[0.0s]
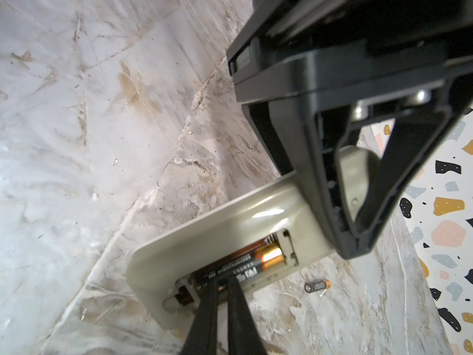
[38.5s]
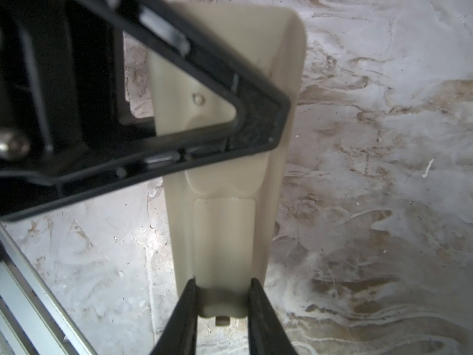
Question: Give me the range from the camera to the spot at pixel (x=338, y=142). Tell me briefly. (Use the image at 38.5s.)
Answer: Looks like 19.1 cm.

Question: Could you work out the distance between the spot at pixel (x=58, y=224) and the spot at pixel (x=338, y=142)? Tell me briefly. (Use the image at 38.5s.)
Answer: Around 29.4 cm, point to point.

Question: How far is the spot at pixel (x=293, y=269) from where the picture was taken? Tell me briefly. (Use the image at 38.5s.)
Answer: Roughly 17.7 cm.

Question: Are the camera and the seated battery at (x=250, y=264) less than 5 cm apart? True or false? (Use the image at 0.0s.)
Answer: false

